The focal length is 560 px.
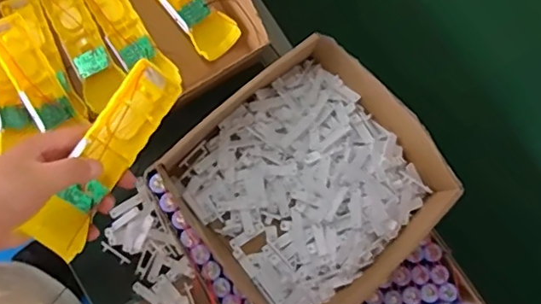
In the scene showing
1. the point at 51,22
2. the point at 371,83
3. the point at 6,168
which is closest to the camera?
the point at 6,168

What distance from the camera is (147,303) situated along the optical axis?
0.576m

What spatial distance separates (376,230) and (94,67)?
1.092ft

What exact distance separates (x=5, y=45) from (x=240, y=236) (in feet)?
1.000

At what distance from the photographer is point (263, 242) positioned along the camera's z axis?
0.527 metres

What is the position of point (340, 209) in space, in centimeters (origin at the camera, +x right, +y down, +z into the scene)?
(6.3, 5.3, 52.4)

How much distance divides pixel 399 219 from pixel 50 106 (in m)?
0.358

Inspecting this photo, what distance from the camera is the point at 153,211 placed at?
1.933ft

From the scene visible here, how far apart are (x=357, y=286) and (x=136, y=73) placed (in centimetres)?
25.9

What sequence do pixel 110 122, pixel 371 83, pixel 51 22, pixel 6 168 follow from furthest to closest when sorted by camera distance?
pixel 51 22
pixel 371 83
pixel 110 122
pixel 6 168

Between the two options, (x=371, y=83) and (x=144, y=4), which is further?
(x=144, y=4)

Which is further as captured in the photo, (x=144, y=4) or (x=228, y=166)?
(x=144, y=4)

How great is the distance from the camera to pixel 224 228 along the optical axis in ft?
1.705

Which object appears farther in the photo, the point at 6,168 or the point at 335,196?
the point at 335,196

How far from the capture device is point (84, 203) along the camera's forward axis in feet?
1.353

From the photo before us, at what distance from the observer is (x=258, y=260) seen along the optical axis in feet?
1.707

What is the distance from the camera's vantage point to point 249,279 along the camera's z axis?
1.684 ft

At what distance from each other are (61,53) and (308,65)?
27.0cm

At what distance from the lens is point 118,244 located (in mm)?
579

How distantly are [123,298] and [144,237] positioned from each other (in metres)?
0.066

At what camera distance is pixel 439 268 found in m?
0.562

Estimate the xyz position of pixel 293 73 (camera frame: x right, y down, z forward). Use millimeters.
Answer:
(22, -78, 551)

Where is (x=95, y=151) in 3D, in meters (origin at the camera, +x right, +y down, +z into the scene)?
(-0.133, 0.000, 0.416)
